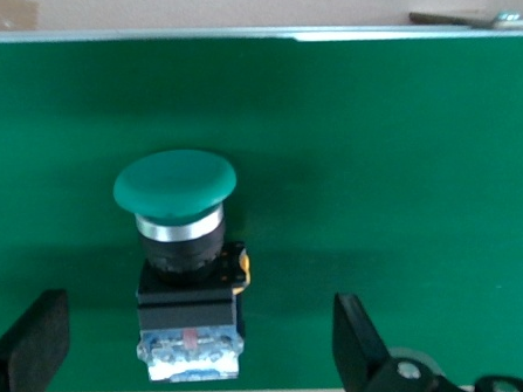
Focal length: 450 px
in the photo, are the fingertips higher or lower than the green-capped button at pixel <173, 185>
In the photo, the fingertips appear lower than the green-capped button at pixel <173, 185>.
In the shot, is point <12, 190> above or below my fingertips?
Point <12, 190> appears above the fingertips in the shot.
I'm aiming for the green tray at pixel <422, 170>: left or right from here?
Looks like right.
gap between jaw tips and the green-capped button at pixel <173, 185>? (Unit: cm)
Distance is 5.1 centimetres.
